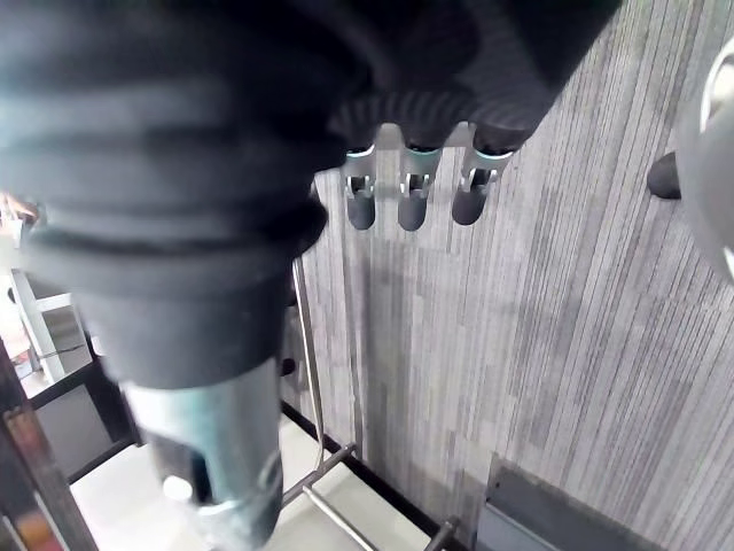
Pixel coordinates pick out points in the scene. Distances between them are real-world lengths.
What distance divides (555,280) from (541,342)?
0.428ft

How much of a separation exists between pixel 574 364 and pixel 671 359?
0.142m

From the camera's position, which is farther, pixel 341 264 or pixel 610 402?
pixel 341 264

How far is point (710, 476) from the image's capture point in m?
0.541

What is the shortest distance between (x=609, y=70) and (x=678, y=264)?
0.972ft

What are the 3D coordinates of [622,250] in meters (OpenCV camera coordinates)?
(0.416, -0.061, 0.540)

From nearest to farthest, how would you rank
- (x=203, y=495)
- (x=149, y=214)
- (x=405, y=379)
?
1. (x=149, y=214)
2. (x=203, y=495)
3. (x=405, y=379)

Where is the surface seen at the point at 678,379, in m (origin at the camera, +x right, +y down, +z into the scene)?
(0.508, 0.142, 0.539)

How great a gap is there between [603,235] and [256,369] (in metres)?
0.646

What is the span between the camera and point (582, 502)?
70.6cm

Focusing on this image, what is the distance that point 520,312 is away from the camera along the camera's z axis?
0.685m

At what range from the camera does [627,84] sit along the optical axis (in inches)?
18.64

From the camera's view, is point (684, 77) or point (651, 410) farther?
point (651, 410)

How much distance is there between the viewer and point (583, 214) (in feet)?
1.839

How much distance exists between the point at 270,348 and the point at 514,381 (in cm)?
78.0

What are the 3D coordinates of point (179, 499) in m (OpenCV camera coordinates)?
(-0.036, 0.042, 0.069)

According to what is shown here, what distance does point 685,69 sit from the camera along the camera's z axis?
0.429 metres

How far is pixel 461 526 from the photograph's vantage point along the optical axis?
970 millimetres

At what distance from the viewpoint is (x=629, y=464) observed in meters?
0.624

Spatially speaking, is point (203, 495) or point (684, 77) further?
point (684, 77)

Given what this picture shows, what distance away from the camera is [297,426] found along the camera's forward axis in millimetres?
1417

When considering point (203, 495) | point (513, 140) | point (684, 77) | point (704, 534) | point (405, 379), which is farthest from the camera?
point (405, 379)

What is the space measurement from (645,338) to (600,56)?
1.422ft
